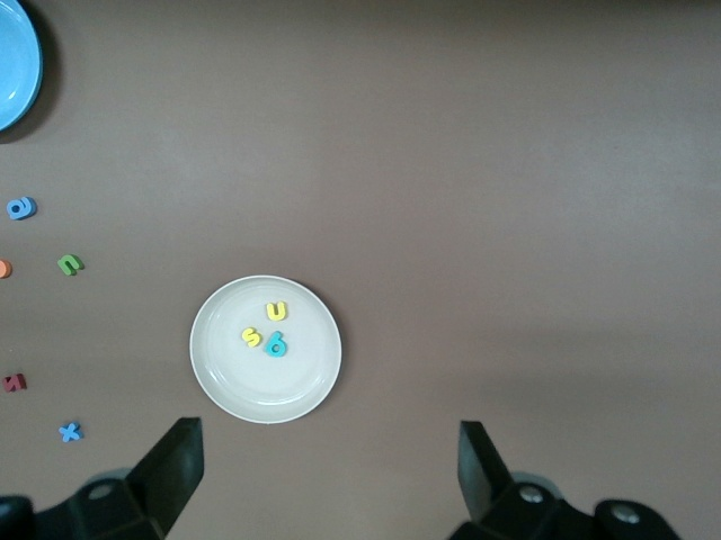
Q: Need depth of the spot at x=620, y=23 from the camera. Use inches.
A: approx. 20.8 inches
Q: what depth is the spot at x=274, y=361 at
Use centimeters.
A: approx. 58.7 centimeters
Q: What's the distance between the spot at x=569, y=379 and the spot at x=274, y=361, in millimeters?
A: approx. 397 millimeters
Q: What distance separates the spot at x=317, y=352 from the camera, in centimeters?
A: approx. 58.1 centimeters
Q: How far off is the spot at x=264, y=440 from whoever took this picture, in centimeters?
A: approx. 60.5 centimeters
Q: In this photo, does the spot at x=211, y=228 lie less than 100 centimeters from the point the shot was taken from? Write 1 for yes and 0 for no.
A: 1
